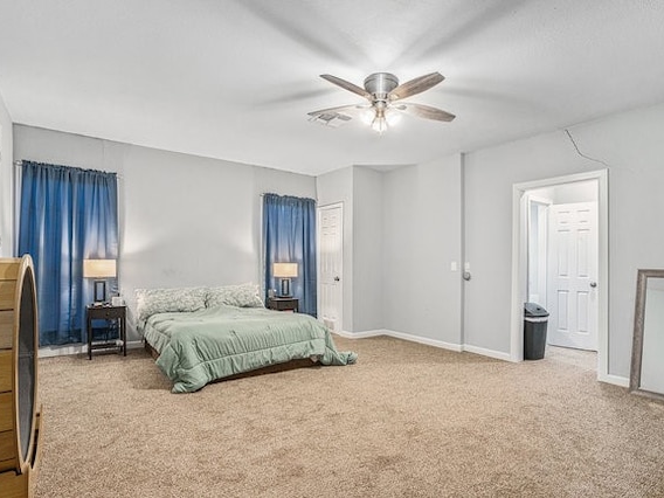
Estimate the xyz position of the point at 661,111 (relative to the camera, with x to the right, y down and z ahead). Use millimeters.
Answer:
(2854, -1190, 3539)

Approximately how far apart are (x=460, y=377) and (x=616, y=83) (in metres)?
2.82

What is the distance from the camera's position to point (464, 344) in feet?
17.1

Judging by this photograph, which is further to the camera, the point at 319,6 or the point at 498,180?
the point at 498,180

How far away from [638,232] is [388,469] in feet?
10.3

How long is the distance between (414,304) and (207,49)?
13.9 feet

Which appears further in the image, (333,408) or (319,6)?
(333,408)

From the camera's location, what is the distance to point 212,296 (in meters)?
5.33

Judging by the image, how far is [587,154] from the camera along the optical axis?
4.05 m

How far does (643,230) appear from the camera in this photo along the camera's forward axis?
3.64m

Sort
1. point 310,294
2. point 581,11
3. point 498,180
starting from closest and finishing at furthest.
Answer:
point 581,11, point 498,180, point 310,294

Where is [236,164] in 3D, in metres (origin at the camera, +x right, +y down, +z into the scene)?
(-1.38, -1.23, 6.05)

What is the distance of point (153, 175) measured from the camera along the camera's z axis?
17.6ft

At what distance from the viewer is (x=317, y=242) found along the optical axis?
6747 mm

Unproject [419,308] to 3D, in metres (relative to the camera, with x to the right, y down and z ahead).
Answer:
(1.23, 0.83, 5.79)

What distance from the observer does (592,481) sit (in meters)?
2.12

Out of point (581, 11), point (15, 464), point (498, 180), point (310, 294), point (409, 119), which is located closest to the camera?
point (15, 464)

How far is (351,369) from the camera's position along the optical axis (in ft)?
13.8

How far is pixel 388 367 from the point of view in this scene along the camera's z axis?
431cm

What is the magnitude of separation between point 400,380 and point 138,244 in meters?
3.60

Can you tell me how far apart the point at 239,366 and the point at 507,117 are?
3457 mm

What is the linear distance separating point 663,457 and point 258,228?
5.12 metres

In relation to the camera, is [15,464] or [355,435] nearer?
[15,464]
